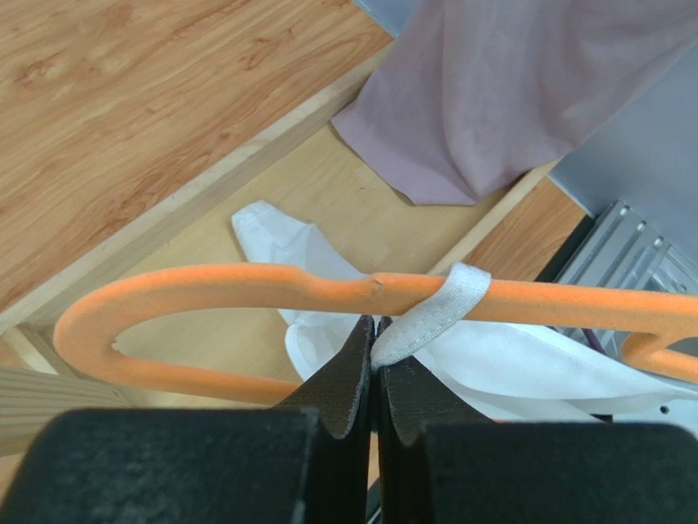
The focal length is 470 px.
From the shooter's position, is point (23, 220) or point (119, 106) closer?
point (23, 220)

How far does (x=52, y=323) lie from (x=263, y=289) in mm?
425

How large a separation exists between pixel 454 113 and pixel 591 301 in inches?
15.13

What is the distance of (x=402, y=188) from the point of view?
0.54 meters

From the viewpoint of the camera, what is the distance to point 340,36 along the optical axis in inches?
23.91

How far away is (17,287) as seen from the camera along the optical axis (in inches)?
17.99

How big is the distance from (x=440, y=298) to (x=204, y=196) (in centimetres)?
41.0

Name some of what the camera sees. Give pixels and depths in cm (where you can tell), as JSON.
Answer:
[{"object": "orange hanger", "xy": [235, 286]}, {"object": "white strap", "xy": [431, 318], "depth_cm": 10.2}]

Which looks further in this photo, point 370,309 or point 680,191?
point 680,191

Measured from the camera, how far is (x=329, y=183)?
0.54 meters

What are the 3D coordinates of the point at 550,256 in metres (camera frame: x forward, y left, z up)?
(0.558, -0.244, 0.007)

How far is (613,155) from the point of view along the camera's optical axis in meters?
0.57

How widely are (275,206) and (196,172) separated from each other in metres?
0.09

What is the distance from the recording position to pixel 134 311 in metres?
0.11

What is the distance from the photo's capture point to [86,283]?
1.424ft

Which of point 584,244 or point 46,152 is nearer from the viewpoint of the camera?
point 46,152

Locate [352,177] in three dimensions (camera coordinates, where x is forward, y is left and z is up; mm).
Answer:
(542, -4, 97)

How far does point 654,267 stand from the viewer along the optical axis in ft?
1.88
